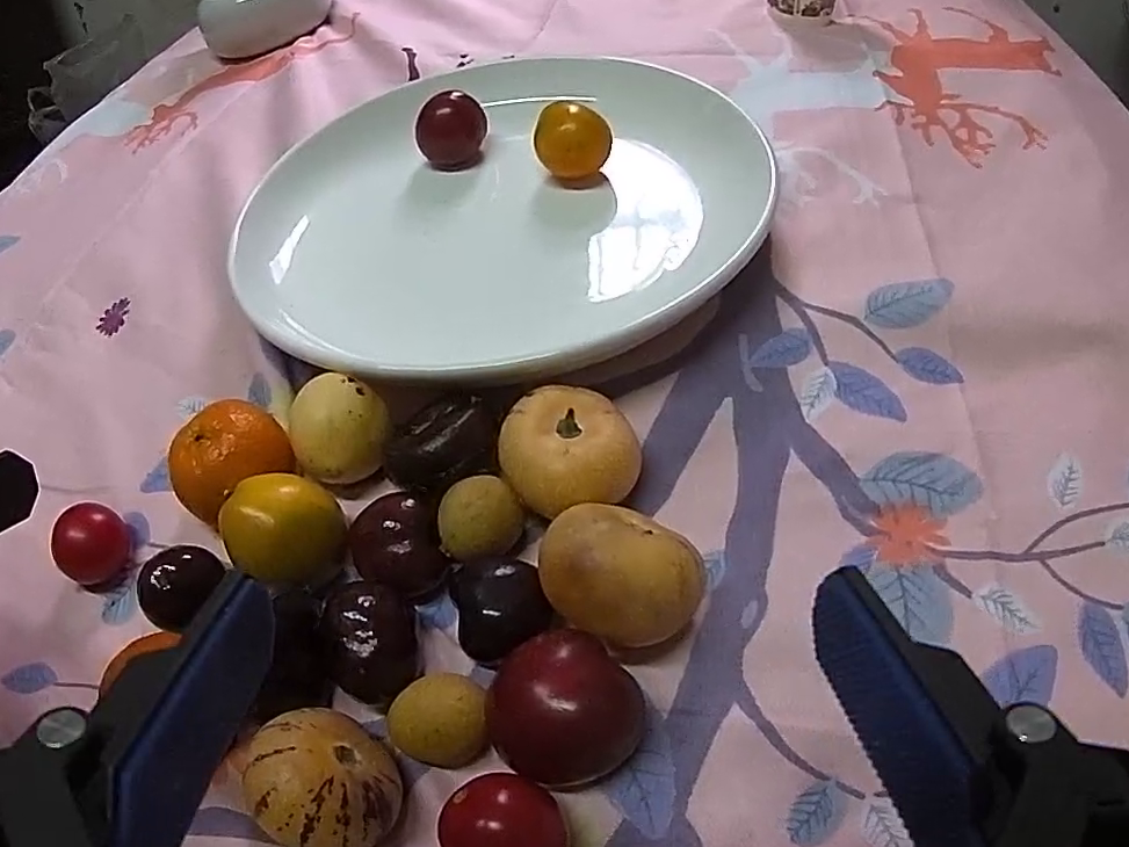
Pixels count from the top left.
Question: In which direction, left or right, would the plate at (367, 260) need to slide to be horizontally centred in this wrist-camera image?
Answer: right

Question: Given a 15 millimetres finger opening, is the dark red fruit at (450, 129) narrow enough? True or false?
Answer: False

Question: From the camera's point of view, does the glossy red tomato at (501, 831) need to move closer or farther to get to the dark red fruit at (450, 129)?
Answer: farther

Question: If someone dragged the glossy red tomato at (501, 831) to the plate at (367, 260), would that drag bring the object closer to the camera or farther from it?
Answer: farther

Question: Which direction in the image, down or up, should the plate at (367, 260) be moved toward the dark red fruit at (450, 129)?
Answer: up

